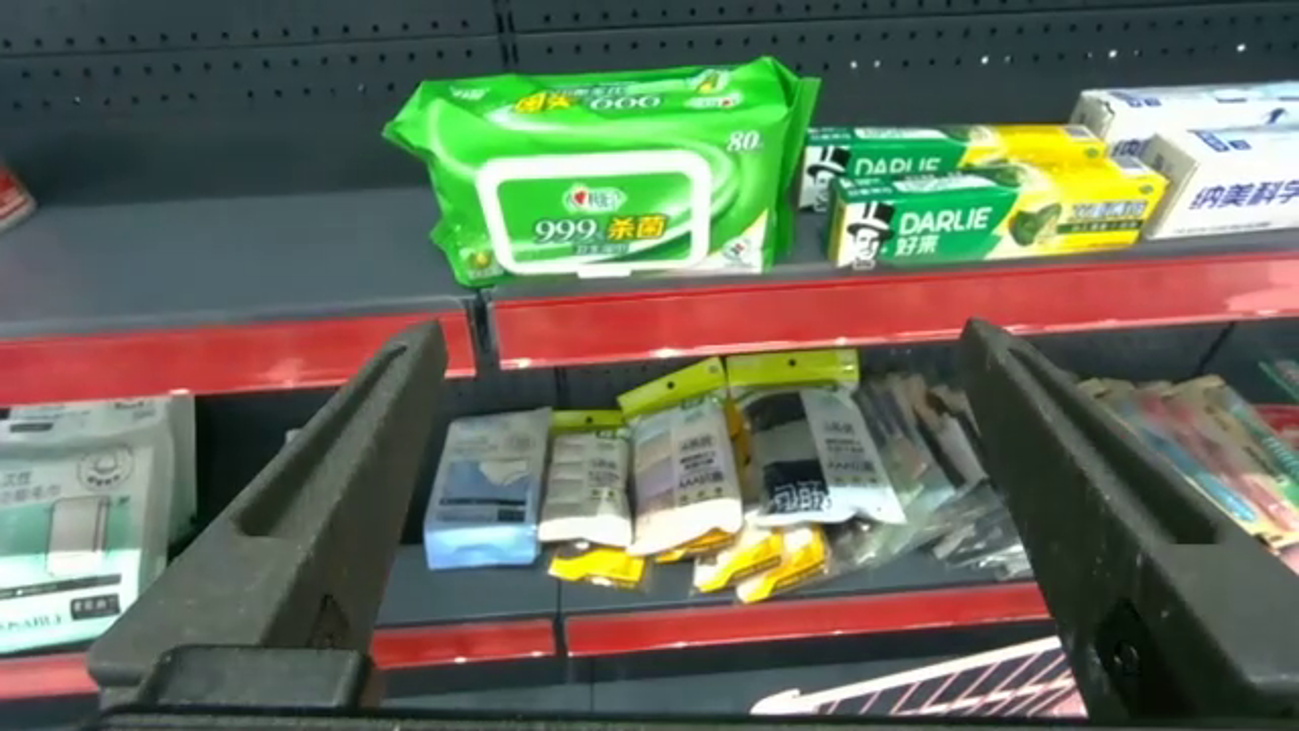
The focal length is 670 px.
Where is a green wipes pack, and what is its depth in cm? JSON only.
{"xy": [611, 173], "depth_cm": 32.4}
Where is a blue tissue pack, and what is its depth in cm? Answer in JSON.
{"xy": [484, 504], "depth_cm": 72.6}
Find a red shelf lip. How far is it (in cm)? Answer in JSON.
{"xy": [1143, 293], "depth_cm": 42.0}
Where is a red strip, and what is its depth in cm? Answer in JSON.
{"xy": [1007, 602], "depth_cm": 77.4}
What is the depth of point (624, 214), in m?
0.339
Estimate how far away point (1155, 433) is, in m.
0.820
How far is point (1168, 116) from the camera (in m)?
0.442
